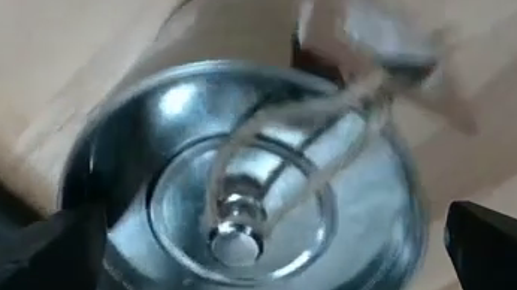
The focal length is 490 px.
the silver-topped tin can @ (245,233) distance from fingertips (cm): 1.4
